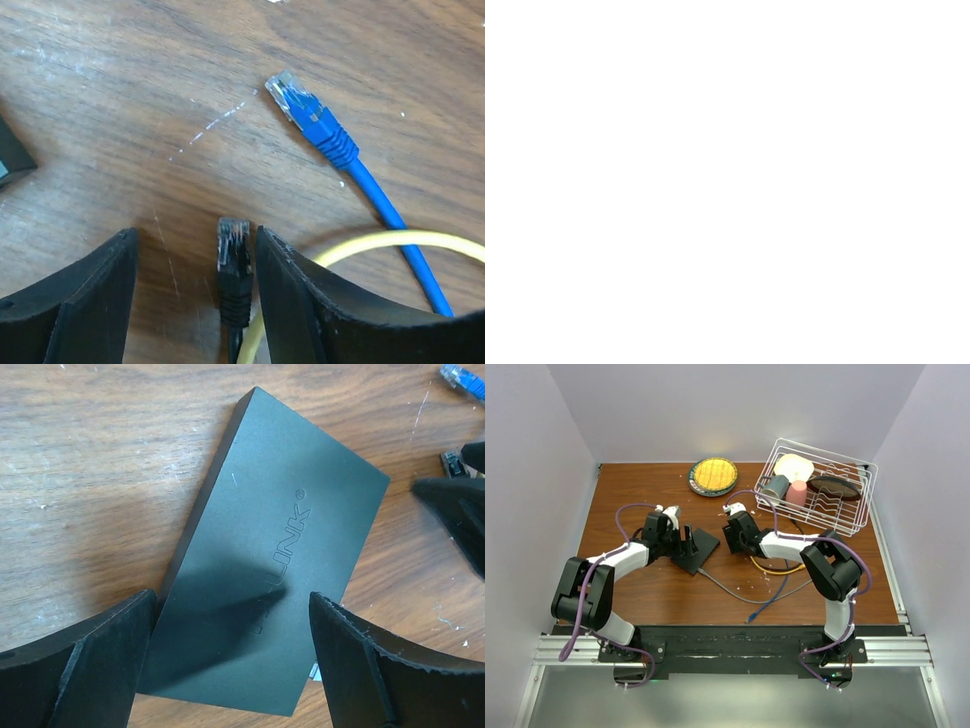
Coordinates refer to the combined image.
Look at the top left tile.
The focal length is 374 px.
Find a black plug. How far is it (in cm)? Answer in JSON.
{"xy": [235, 254], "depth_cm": 14.5}
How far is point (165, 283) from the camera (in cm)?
15.6
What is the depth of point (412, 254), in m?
0.154
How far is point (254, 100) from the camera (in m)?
0.148
